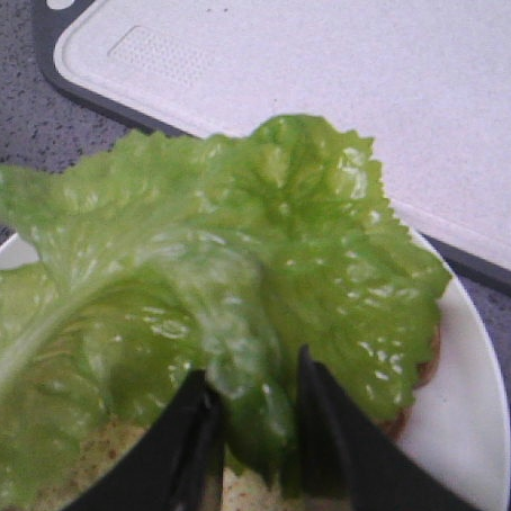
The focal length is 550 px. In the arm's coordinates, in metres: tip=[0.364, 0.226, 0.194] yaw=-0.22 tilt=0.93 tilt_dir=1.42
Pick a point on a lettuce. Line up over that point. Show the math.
Lettuce: pixel (220, 252)
Spot straight below the gripper: (262, 409)
Offset right in the image ≈ -0.006 m
Offset up in the image ≈ 0.028 m
Image right, in the arm's axes = (cos(yaw), sin(yaw)) = (cos(-0.22), sin(-0.22)) = (0.976, -0.218)
Image up, in the arm's axes = (-sin(yaw), cos(yaw)) = (0.218, 0.976)
Move = offset right × image right + offset up × image up = -0.006 × (0.976, -0.218) + 0.028 × (0.218, 0.976) = (0.000, 0.029) m
New position = tip + move = (0.364, 0.226) + (0.000, 0.029) = (0.364, 0.255) m
Length of the move = √(0.000² + 0.029²) = 0.029 m
Already lined up (within 0.02 m)? 0.029 ≥ 0.02, so no
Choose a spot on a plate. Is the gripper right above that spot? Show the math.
Plate: pixel (457, 433)
Spot straight below the gripper: (262, 409)
Offset right in the image ≈ 0.052 m
Offset up in the image ≈ 0.009 m (measured in the arm's xy plane; from this camera angle, the point appears below the landing spot)
Image right, in the arm's axes = (cos(yaw), sin(yaw)) = (cos(-0.22), sin(-0.22)) = (0.976, -0.218)
Image up, in the arm's axes = (-sin(yaw), cos(yaw)) = (0.218, 0.976)
Move = offset right × image right + offset up × image up = 0.052 × (0.976, -0.218) + 0.009 × (0.218, 0.976) = (0.053, -0.003) m
New position = tip + move = (0.364, 0.226) + (0.053, -0.003) = (0.417, 0.223) m
Length of the move = √(0.053² + (-0.003)²) = 0.053 m
Lined up (within 0.02 m)? 0.053 ≥ 0.02, so no
